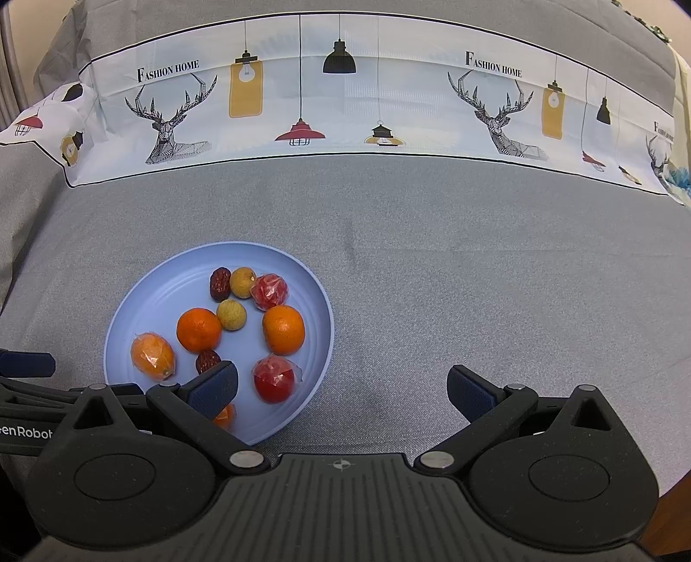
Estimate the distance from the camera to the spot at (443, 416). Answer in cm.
22.2 centimeters.
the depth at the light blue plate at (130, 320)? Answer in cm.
25.3 centimeters.
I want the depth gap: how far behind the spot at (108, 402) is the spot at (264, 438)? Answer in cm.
12.1 centimeters.
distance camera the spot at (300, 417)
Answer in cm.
22.2 centimeters.
